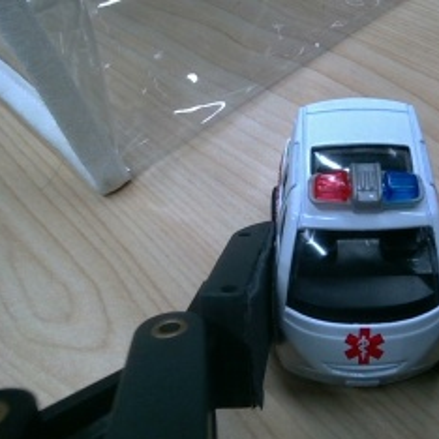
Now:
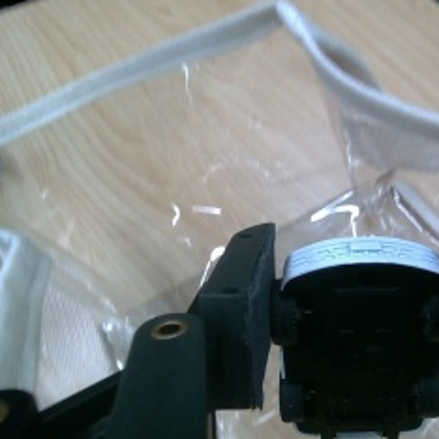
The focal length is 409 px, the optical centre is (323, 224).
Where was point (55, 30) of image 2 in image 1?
out of view
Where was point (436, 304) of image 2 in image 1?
moved
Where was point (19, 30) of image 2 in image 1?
out of view
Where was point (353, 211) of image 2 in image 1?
out of view
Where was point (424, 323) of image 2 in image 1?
moved
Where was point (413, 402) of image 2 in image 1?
moved
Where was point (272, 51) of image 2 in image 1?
out of view
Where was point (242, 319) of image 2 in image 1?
on the gripper
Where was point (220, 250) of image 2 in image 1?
out of view
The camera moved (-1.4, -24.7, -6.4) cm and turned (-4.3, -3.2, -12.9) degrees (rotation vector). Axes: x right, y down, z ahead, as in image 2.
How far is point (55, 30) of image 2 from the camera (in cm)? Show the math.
Match in image 1: out of view, so can't triangulate
Depth by eye ~ 38.7 cm
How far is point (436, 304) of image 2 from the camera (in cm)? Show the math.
Match in image 1: it moved, so can't triangulate
Depth by eye ~ 8.9 cm
